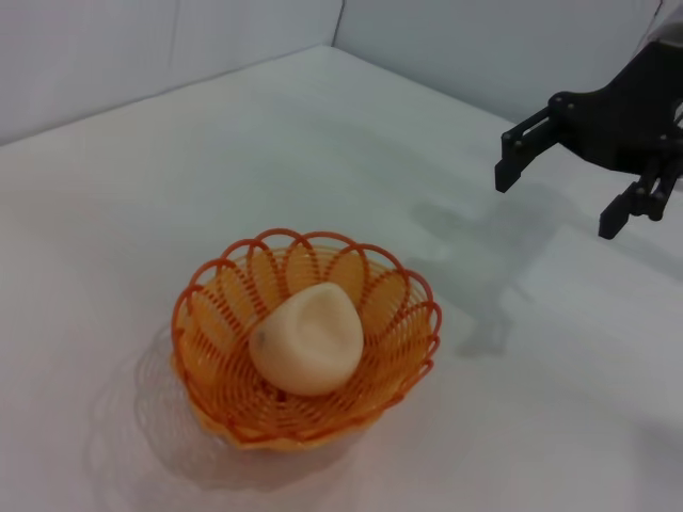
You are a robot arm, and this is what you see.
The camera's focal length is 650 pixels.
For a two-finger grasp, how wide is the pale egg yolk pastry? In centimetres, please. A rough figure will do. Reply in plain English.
The estimated width of the pale egg yolk pastry is 6 centimetres.

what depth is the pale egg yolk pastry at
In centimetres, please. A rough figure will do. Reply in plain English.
The z-distance from the camera to the pale egg yolk pastry is 33 centimetres.

